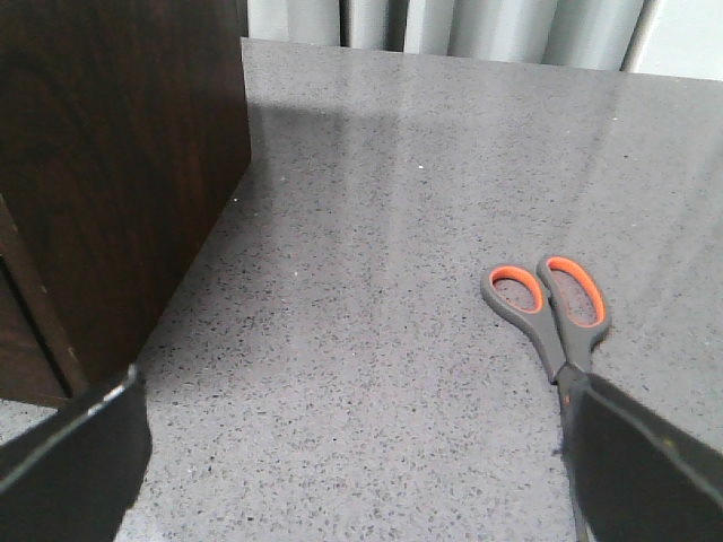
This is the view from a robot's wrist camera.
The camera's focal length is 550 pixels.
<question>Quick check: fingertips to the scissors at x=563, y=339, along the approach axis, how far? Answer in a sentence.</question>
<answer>Along where the gripper points, the separation between its tips and the scissors at x=563, y=339 is 194 millimeters.</answer>
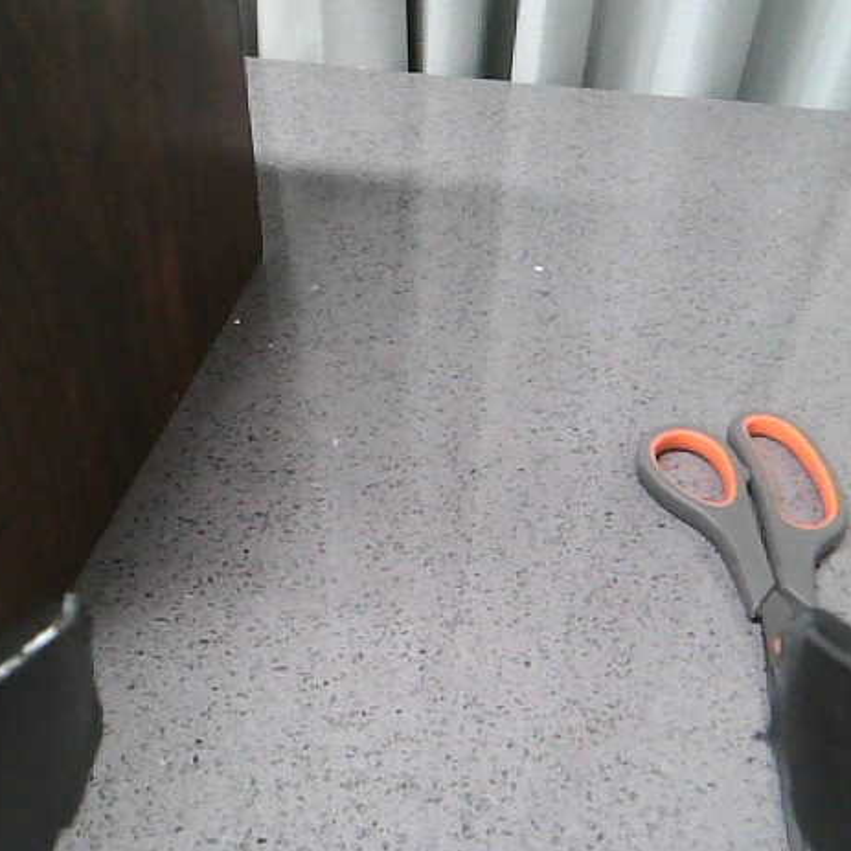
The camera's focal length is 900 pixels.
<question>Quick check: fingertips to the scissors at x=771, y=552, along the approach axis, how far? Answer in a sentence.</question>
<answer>Along where the gripper points, the separation between its tips and the scissors at x=771, y=552 is 193 millimeters.</answer>
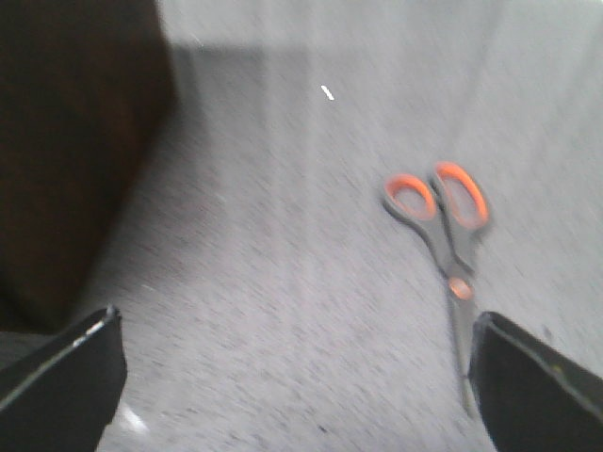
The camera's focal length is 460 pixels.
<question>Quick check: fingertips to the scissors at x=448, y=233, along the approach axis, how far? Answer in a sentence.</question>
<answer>Along where the gripper points, the separation between its tips and the scissors at x=448, y=233 is 205 millimeters.</answer>
